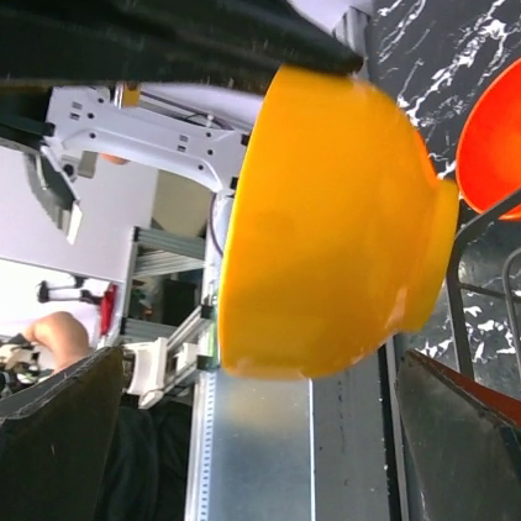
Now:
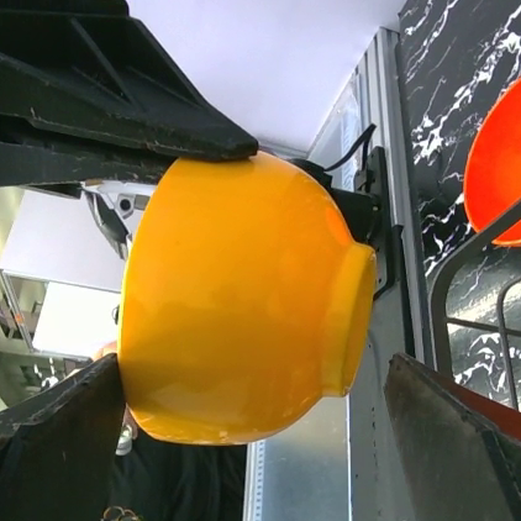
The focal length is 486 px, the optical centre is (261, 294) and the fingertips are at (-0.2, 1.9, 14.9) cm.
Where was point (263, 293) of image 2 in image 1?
[365, 223]
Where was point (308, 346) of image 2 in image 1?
[396, 286]
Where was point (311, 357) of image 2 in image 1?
[400, 298]
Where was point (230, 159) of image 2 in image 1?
[335, 72]
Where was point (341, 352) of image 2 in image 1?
[428, 295]
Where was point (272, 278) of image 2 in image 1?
[376, 211]
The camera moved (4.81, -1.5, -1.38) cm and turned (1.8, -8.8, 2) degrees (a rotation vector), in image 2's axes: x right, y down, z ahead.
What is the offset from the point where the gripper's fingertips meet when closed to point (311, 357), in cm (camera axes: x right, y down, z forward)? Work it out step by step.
Match in image 1: (400, 298)
Lens distortion: small
With the camera's turn undone = (400, 298) rotated by (-1.8, 8.8, -2) degrees = (486, 307)
Disparity in x = 486 - 311 = 175 px
Pixels from centre = 486 - 261 = 225 px
Depth = (focal length * move right - pixels from centre * move ahead) / disparity = (486 * 4.81 - 225 * (-1.38)) / 175 = (2337.66 - (-310.5)) / 175 = 2648.16 / 175 = 15.1 cm
Right of the camera = (x - centre x) * depth / focal length = (311 - 261) * 15.1 / 486 = 1.6 cm
Down from the camera = (y - centre y) * depth / focal length = (357 - 294) * 15.1 / 486 = 2.0 cm
From the fingertips = (right, down, depth) - fingertips = (1.6, 2.0, 15.1) - (-0.2, 1.9, 14.9) = (1.8, 0.1, 0.2) cm
Would closing now pinch that exact spot? yes
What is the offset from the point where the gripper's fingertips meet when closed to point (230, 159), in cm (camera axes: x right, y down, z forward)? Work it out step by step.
Match in image 1: (335, 72)
Lens distortion: small
With the camera's turn undone = (335, 72) rotated by (-1.8, 8.8, -2) degrees = (404, 79)
Disparity in x = 404 - 230 = 174 px
Pixels from centre = 404 - 261 = 143 px
Depth = (focal length * move right - pixels from centre * move ahead) / disparity = (486 * 4.81 - 143 * (-1.38)) / 174 = (2337.66 - (-197.34)) / 174 = 2535 / 174 = 14.6 cm
Right of the camera = (x - centre x) * depth / focal length = (230 - 261) * 14.6 / 486 = -0.9 cm
Down from the camera = (y - centre y) * depth / focal length = (159 - 294) * 14.6 / 486 = -4.1 cm
From the fingertips = (right, down, depth) - fingertips = (-0.9, -4.1, 14.6) - (-0.2, 1.9, 14.9) = (-0.7, -6.0, -0.3) cm
Would closing now pinch that exact spot? no
